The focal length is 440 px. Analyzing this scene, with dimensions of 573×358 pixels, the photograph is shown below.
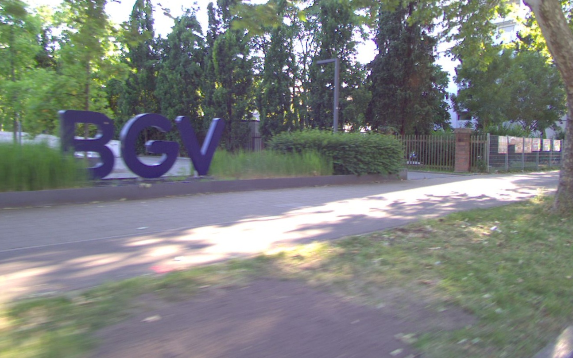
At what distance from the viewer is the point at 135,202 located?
872cm

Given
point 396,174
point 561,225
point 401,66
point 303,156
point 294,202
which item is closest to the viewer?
point 561,225

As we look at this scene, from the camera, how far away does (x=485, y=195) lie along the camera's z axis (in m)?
12.3

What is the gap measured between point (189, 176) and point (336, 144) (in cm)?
532

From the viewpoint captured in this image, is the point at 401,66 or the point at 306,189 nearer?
the point at 306,189

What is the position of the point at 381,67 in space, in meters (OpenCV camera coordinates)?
(5.84, -6.69, 27.66)

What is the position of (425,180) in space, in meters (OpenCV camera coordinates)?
(4.86, 0.05, 15.91)

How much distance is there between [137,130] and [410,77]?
19688 mm

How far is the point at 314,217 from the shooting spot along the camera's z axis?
7964 mm

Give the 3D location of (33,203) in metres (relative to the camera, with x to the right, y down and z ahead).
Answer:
(-4.72, 0.44, 7.89)

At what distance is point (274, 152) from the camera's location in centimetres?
1336

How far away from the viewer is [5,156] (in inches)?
305

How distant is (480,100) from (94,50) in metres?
24.8

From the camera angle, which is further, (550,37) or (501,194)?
(501,194)

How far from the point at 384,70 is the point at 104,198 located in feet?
70.3

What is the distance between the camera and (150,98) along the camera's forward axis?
36.0 meters

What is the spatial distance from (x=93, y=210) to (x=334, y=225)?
4.20m

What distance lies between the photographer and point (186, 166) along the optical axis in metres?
12.8

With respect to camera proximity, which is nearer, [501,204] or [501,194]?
[501,204]

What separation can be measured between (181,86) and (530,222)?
24.5 meters

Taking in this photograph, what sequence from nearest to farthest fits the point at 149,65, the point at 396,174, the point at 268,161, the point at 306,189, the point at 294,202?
the point at 294,202 < the point at 306,189 < the point at 268,161 < the point at 396,174 < the point at 149,65

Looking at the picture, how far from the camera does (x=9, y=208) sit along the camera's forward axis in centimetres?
744

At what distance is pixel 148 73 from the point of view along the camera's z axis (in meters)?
33.3
